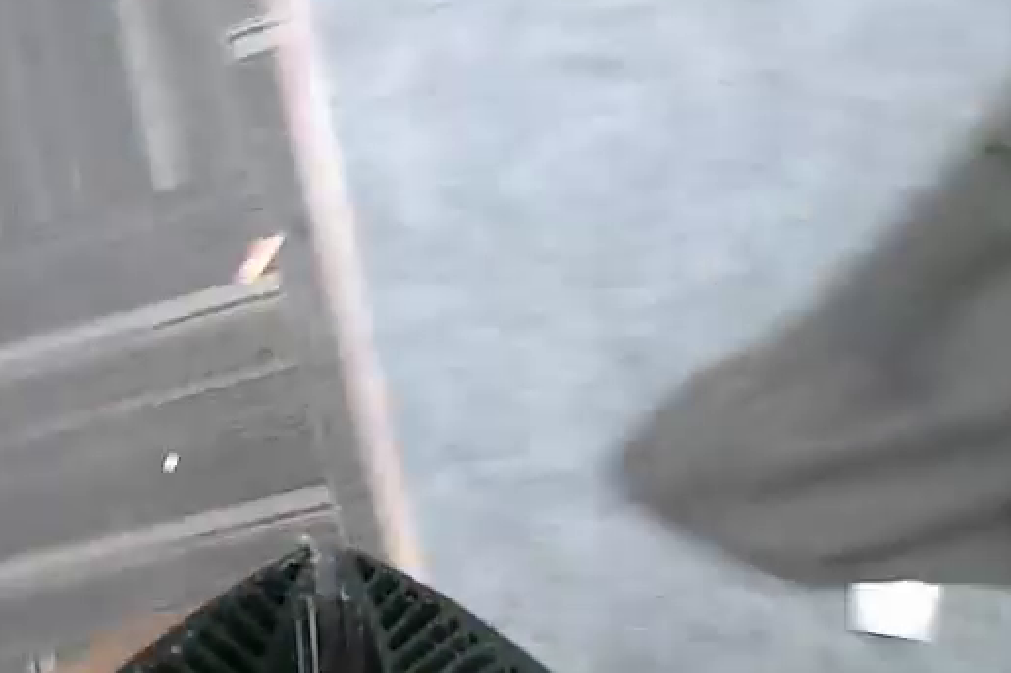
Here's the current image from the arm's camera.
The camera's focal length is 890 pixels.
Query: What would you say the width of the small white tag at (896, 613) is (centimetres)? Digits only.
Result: 1.3
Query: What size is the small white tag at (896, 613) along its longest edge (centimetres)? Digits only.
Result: 2.1
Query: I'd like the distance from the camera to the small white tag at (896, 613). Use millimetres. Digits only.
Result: 215
